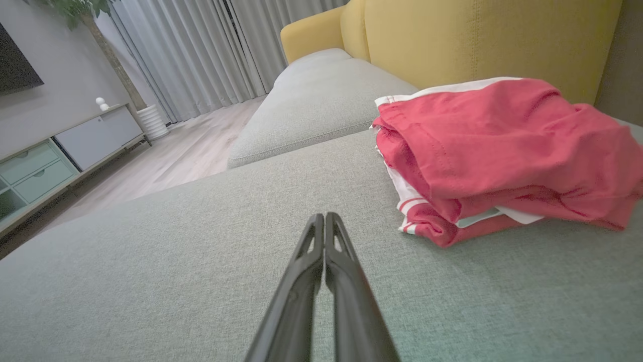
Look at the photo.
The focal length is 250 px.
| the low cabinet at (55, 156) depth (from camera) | 174 cm |
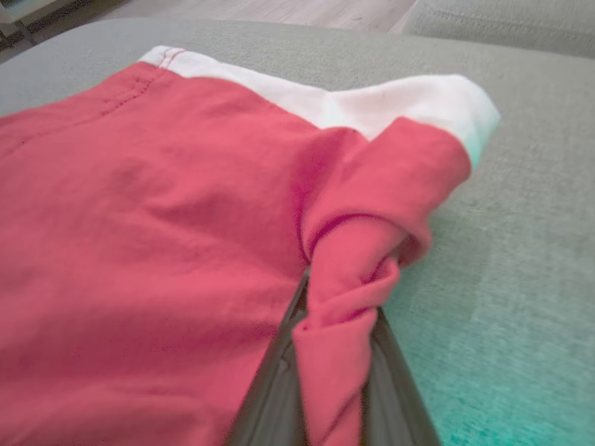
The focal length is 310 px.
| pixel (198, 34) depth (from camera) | 30 cm |
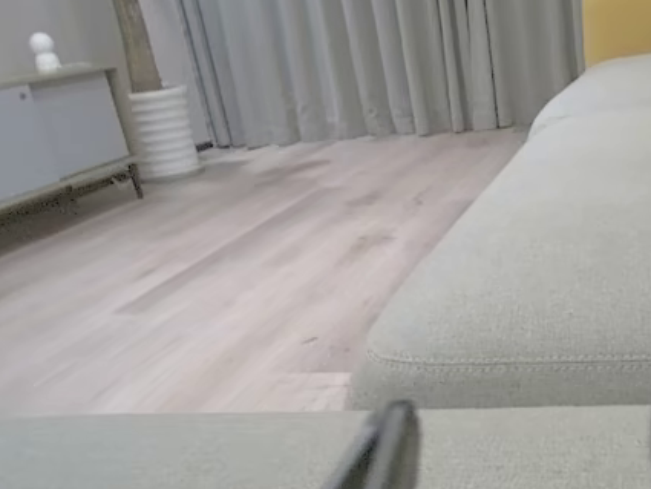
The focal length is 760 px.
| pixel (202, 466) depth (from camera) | 40 cm |
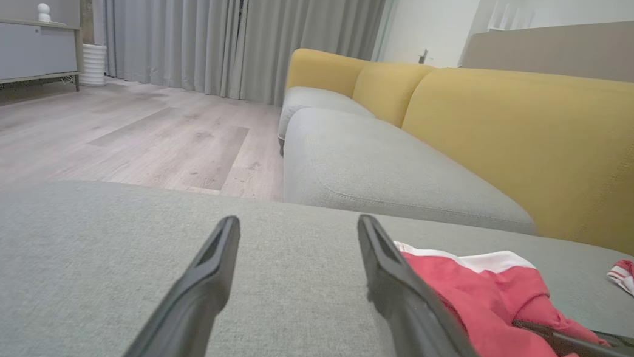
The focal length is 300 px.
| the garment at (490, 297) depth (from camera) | 23 cm |
